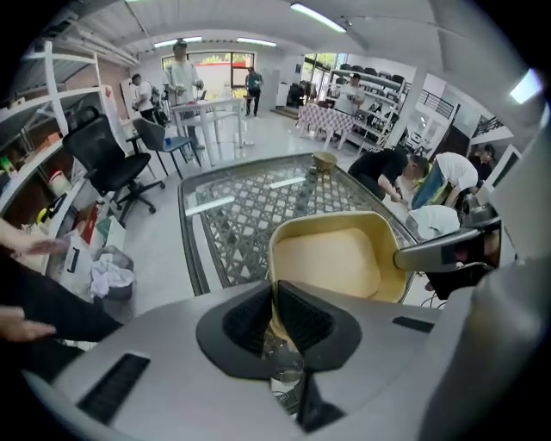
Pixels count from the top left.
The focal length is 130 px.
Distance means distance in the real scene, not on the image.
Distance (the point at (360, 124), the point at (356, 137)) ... 0.35 m
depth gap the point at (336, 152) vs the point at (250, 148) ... 0.31 m
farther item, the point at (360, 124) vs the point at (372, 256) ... the point at (360, 124)
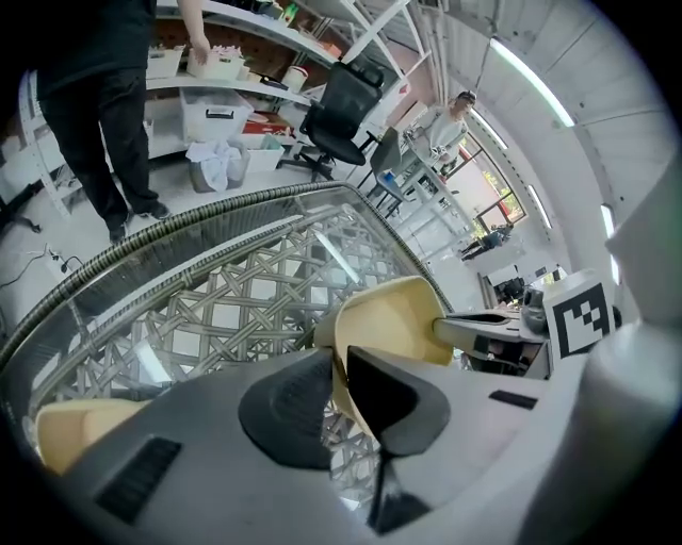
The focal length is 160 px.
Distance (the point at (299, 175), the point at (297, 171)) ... 0.05 m
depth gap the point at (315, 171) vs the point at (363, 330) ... 1.18 m
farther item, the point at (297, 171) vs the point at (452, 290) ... the point at (452, 290)
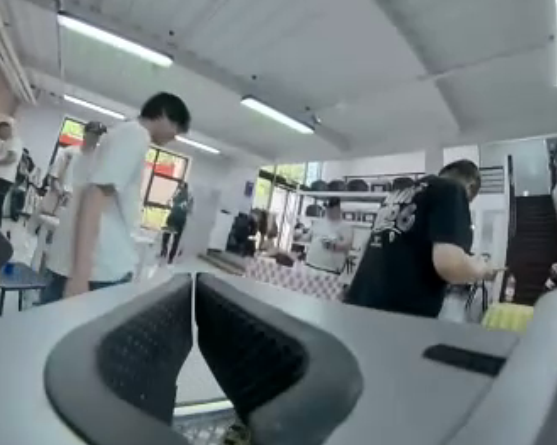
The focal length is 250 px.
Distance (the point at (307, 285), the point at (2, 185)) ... 3.86 m
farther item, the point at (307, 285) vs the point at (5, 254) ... the point at (307, 285)
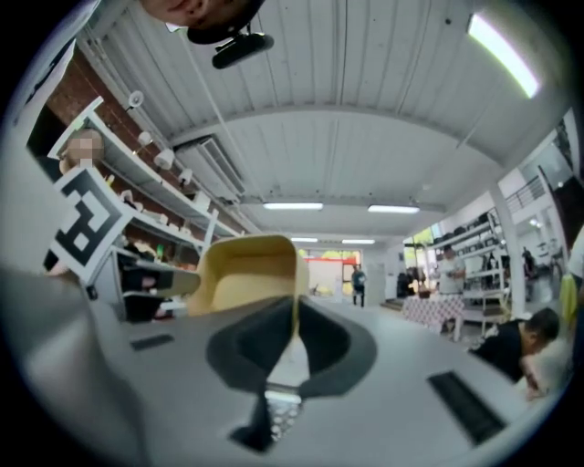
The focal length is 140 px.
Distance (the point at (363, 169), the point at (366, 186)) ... 0.52 m
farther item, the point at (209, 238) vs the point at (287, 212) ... the point at (287, 212)
